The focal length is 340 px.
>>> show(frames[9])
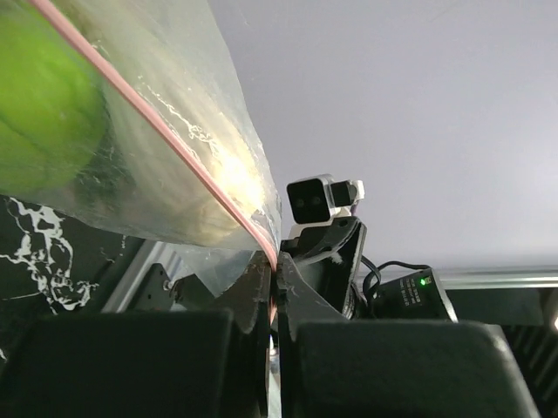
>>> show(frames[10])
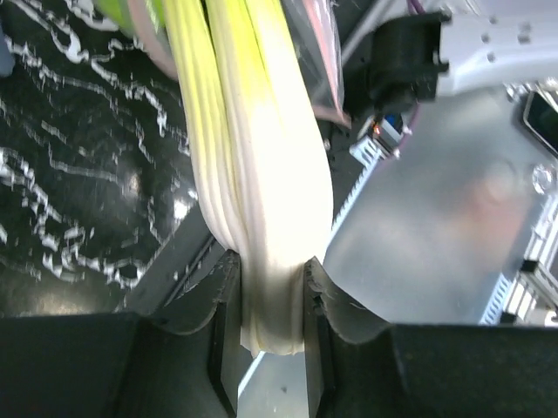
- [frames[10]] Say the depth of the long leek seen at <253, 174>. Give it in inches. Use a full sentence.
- The distance between the camera and the long leek seen at <253, 174> comes out to 4.9 inches.
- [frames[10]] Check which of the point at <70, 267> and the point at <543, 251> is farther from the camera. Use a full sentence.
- Between the point at <70, 267> and the point at <543, 251>, the greater distance from the camera belongs to the point at <543, 251>.
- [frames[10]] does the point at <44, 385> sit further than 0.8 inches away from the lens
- Yes
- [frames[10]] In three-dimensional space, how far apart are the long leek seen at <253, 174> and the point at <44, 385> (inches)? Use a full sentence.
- The vector from the long leek seen at <253, 174> to the point at <44, 385> has a length of 3.8 inches.
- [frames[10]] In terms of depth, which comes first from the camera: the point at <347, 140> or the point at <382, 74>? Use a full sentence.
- From the camera's viewpoint, the closer of the point at <347, 140> and the point at <382, 74> is the point at <382, 74>.
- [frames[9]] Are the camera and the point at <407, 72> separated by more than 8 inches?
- Yes
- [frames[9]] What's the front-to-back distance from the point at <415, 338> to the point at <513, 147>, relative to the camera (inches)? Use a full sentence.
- Seen from the camera, the point at <513, 147> lies further off than the point at <415, 338> by about 19.2 inches.
